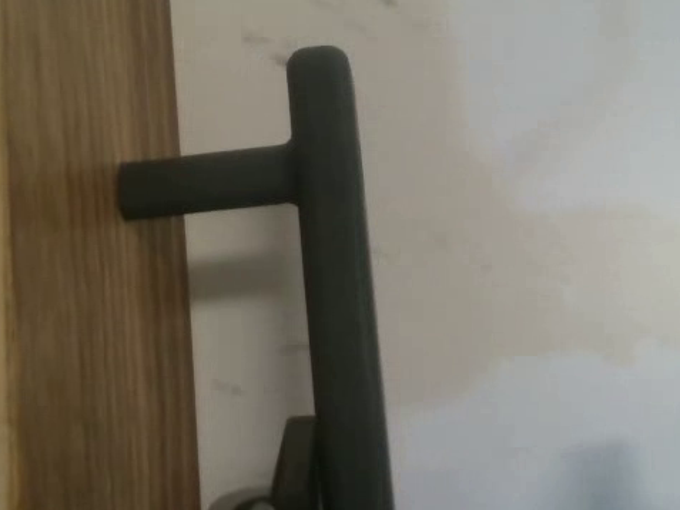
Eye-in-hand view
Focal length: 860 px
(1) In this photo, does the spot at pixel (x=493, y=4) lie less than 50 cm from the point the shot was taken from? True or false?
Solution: True.
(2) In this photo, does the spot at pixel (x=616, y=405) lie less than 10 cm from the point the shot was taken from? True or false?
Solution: False.
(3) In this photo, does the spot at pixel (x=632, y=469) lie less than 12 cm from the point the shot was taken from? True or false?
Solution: False.
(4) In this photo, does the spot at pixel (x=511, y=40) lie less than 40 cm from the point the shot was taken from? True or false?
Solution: True.
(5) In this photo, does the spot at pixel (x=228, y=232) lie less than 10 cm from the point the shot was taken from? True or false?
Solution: False.
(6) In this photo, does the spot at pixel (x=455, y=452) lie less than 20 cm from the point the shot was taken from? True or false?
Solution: False.
